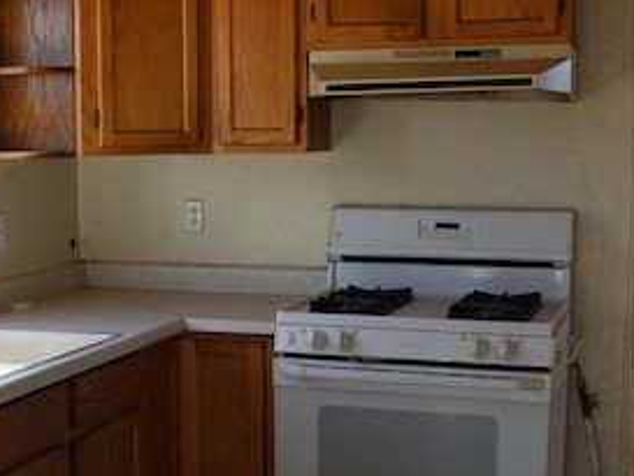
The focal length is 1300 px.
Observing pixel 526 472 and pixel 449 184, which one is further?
pixel 449 184

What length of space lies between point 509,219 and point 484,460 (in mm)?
863

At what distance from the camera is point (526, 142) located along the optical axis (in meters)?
4.12

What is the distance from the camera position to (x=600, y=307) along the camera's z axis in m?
4.11

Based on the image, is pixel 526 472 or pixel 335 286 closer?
pixel 526 472

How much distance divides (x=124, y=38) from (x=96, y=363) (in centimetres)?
108

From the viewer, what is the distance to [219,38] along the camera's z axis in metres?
3.97

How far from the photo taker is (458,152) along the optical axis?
4.17m

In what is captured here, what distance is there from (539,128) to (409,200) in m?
0.45

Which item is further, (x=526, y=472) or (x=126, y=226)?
(x=126, y=226)

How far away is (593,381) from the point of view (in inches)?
163

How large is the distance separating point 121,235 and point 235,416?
951 mm

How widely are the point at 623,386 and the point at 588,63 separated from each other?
99cm

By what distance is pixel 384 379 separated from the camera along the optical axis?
11.7ft

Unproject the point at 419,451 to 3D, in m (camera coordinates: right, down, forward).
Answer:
(0.28, 0.59, 3.59)

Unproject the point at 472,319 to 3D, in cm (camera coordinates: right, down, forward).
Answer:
(42, 22, 358)

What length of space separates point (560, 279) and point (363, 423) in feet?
2.75

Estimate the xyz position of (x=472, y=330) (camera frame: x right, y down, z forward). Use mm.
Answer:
(408, 248, 3501)

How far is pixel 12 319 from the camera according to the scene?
3.71 m

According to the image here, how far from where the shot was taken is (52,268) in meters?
4.28

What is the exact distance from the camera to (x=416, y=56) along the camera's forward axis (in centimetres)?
379
